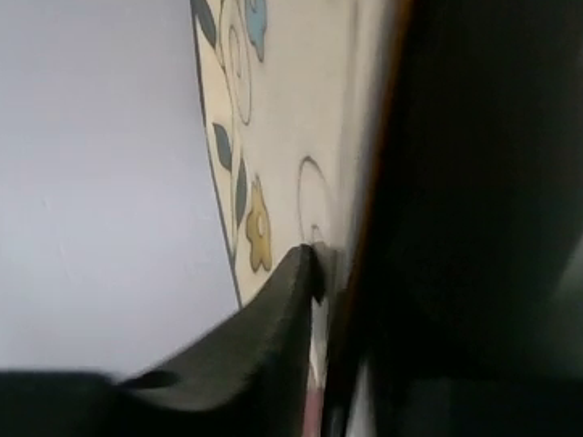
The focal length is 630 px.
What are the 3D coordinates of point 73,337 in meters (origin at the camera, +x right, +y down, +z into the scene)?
(-0.128, 0.070, 0.394)

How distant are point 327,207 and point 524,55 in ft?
0.182

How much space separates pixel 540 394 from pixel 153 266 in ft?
1.156

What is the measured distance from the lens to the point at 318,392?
0.135 m

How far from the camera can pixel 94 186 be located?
12.72 inches

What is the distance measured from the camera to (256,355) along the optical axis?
0.279 ft

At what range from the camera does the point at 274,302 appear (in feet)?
0.356

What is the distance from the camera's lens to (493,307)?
111 mm

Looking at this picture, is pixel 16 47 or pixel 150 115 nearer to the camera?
pixel 16 47

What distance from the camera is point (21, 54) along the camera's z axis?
0.870 ft

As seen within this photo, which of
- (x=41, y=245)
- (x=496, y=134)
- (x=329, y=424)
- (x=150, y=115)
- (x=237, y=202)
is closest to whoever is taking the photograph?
(x=496, y=134)

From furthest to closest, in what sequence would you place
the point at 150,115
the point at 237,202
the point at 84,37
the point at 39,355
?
the point at 39,355
the point at 150,115
the point at 84,37
the point at 237,202

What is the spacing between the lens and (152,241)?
359mm

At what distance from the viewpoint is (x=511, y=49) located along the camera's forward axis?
9.1cm

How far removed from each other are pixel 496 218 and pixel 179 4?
0.670 ft

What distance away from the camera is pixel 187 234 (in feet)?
1.192

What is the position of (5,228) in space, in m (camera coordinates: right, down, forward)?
(-0.138, 0.004, 0.325)

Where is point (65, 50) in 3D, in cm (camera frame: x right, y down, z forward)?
(-9.2, -6.9, 27.0)

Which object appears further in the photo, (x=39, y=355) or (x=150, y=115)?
(x=39, y=355)

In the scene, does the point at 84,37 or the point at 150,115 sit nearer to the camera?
the point at 84,37

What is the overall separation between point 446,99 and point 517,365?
4.9 centimetres

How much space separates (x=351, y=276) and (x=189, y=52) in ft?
0.633

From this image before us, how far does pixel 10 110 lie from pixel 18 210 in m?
0.058
